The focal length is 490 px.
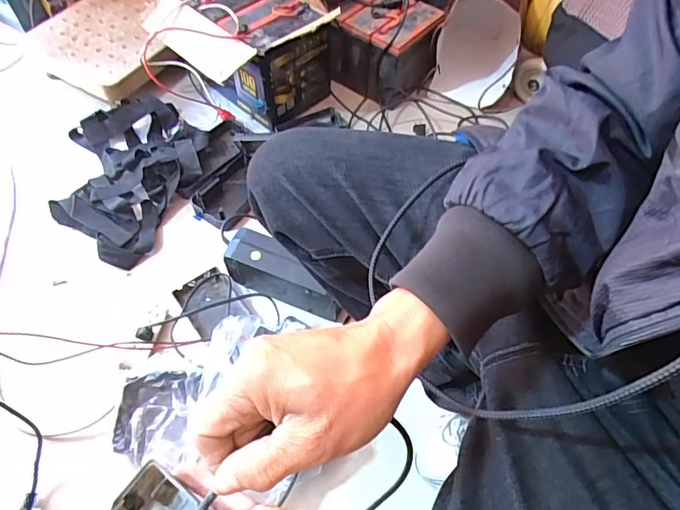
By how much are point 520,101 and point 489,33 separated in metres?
0.17

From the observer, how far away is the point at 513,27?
1164mm

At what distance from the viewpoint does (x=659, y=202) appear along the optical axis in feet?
0.80

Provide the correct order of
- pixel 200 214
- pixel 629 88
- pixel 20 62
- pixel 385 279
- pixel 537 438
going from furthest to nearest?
pixel 20 62
pixel 200 214
pixel 385 279
pixel 537 438
pixel 629 88

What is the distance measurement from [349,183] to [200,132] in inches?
26.43

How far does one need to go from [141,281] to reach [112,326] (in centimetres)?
9.6

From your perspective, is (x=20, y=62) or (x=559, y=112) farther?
(x=20, y=62)

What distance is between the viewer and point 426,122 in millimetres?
1144

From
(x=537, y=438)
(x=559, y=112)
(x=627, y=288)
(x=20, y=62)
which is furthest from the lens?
(x=20, y=62)

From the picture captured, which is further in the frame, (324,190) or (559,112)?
(324,190)

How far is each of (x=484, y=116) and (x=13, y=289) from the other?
41.56 inches

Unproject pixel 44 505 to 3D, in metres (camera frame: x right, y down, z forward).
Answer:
(-0.426, 0.360, 0.710)

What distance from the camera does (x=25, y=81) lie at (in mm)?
1101

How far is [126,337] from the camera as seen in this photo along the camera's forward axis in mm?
814

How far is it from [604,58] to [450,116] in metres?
0.88

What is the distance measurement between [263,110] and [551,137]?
0.85 meters

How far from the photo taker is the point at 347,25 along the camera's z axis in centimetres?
106.8

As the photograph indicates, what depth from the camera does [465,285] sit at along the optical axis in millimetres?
288

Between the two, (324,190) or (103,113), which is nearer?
(324,190)

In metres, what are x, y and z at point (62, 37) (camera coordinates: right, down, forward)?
(-0.612, -0.479, 1.090)

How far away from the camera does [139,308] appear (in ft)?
2.76

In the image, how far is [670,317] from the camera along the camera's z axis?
0.729 ft

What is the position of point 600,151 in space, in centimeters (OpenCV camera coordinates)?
(15.0, -5.9, 28.4)
